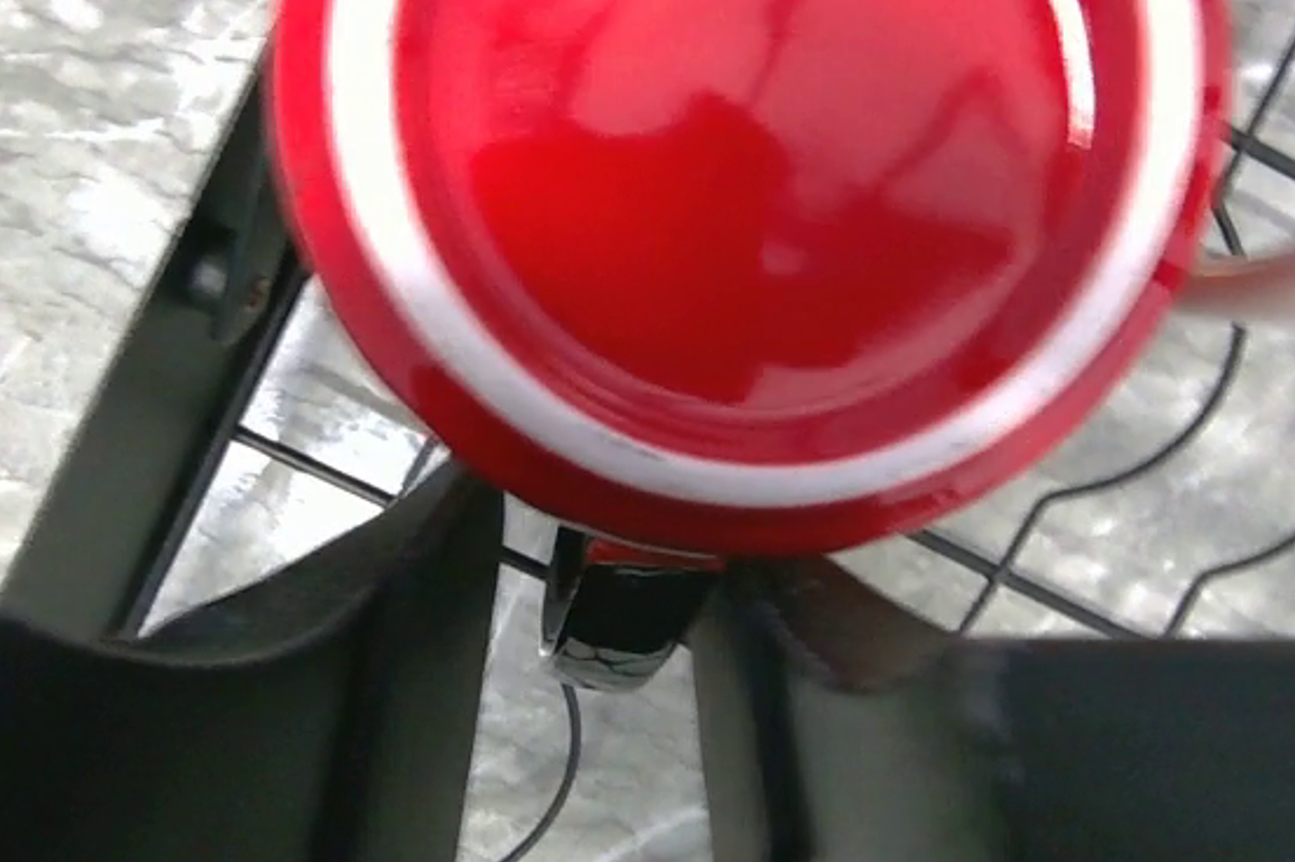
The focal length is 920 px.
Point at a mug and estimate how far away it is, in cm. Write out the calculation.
Pixel: (750, 134)
Edge pixels: (279, 166), (1216, 166)
Size in pixels = 1216 - 279 = 937 px
Physical size ≈ 8.1 cm
Depth = focal length × physical size / size in pixels = 920 × 8.1 / 937 = 8.0 cm
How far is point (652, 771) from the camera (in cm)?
19.7
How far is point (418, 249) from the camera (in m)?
0.078
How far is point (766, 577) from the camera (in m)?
0.088
